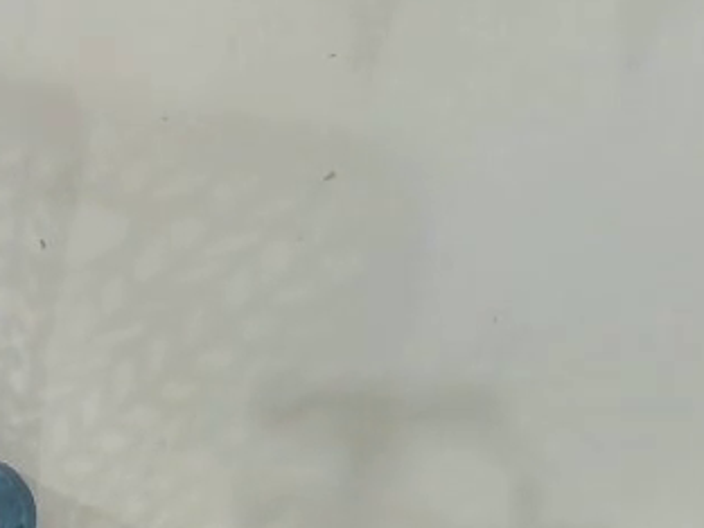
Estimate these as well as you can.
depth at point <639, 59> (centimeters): 27
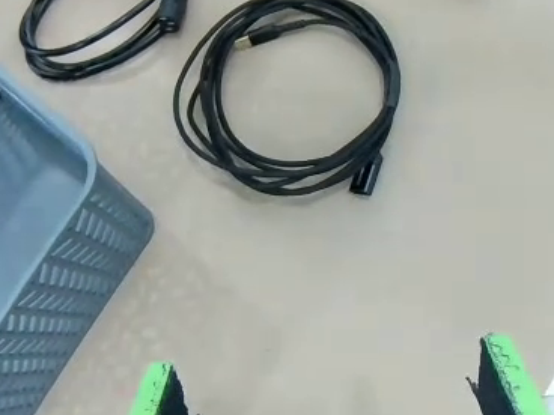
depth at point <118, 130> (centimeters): 42
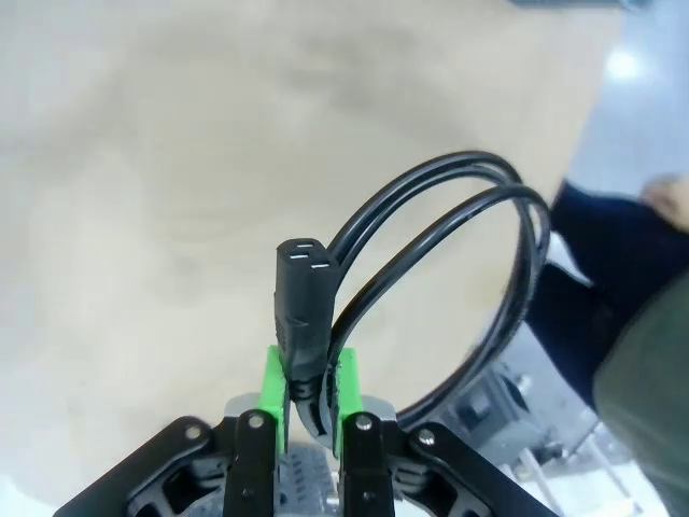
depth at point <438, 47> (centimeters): 27
